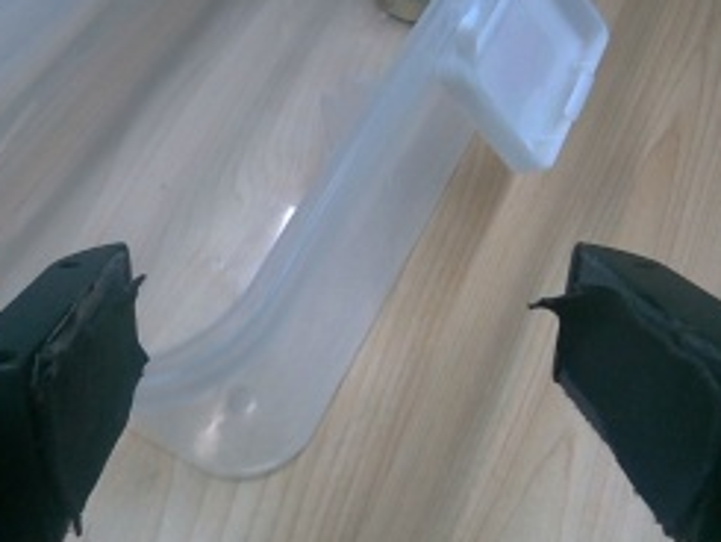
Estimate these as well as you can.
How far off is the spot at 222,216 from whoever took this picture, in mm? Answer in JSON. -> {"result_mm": 273}
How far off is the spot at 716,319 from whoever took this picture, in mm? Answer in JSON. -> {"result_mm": 83}
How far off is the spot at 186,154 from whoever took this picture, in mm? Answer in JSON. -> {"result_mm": 292}
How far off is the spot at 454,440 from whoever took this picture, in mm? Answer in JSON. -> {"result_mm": 216}
